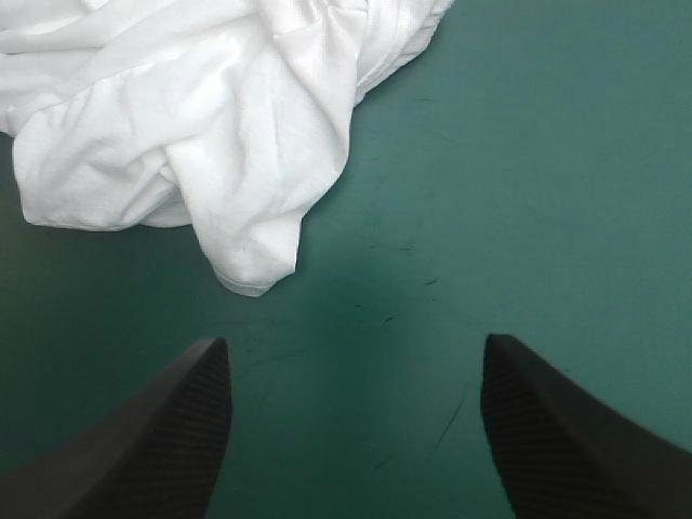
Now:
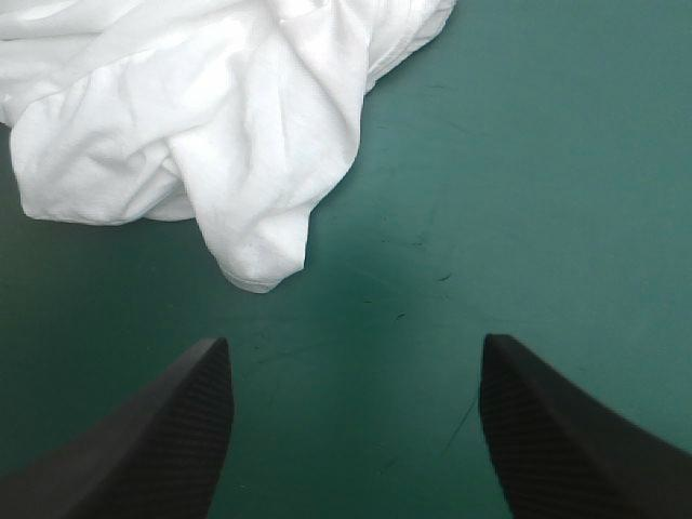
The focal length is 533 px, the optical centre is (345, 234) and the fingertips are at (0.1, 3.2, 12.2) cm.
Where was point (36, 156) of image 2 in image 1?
[37, 163]
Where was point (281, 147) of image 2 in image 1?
[274, 155]
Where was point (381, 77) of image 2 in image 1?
[369, 90]
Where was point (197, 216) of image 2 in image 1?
[193, 222]
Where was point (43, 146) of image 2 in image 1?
[45, 154]
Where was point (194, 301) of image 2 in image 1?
[188, 304]
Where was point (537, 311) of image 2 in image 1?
[521, 313]
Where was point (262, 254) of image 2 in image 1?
[255, 257]
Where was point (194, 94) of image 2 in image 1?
[191, 105]
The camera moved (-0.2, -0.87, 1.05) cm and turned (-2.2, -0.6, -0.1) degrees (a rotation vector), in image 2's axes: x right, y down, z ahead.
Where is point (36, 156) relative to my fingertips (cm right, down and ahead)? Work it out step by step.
Same point in image 1: (37, 163)
Lens distortion: small
Corrected for the turn = (37, 163) rotated by (2.2, 0.6, 0.1) degrees = (43, 142)
Disparity in y = 142 - 156 = -14 px
Pixels from centre = 142 - 234 = -92 px
Depth = (focal length * move down - pixels from centre * move ahead) / disparity = (533 * (-0.87) - (-92) * 1.05) / (-14) = (-463.71 - (-96.6)) / (-14) = -367.11 / (-14) = 26.2 cm
Right of the camera ≈ -15.0 cm
Down from the camera ≈ -3.8 cm
Offset = (right, down, depth) - fingertips = (-15.0, -3.8, 26.2) - (0.1, 3.2, 12.2) = (-15.1, -7.0, 14.0) cm
Between the fingers? no
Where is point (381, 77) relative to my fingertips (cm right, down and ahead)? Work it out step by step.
Same point in image 1: (369, 90)
Lens distortion: small
Corrected for the turn = (369, 90) rotated by (2.2, 0.6, 0.1) degrees = (375, 68)
Disparity in y = 68 - 77 = -9 px, too small to triangulate
Estimated depth ≈ 29.4 cm
Right of the camera = (x - centre x) * depth / focal length = (381 - 345) * 29.4 / 533 = 2.0 cm
Down from the camera = (y - centre y) * depth / focal length = (77 - 234) * 29.4 / 533 = -8.7 cm
Offset = (right, down, depth) - fingertips = (2.0, -8.7, 29.4) - (0.1, 3.2, 12.2) = (1.9, -11.9, 17.2) cm
Between the fingers? no
